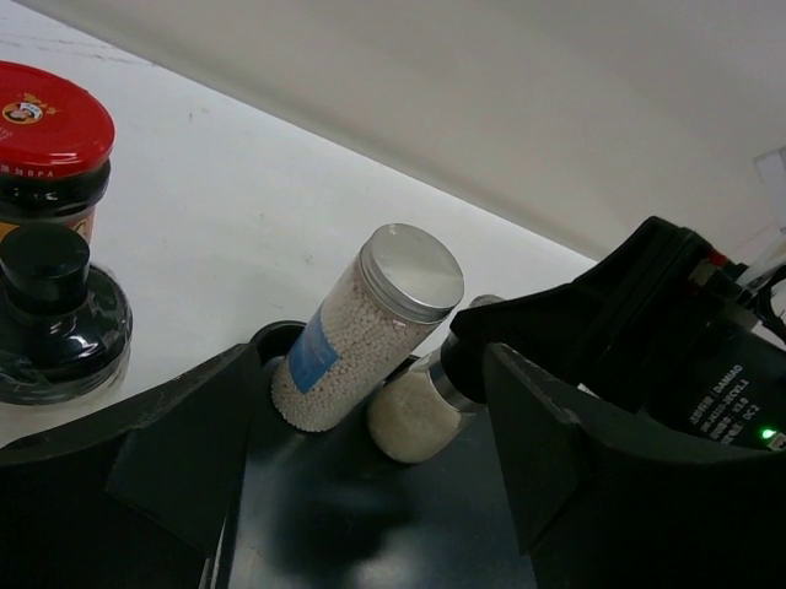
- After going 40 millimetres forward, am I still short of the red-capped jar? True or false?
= true
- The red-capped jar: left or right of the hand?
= left
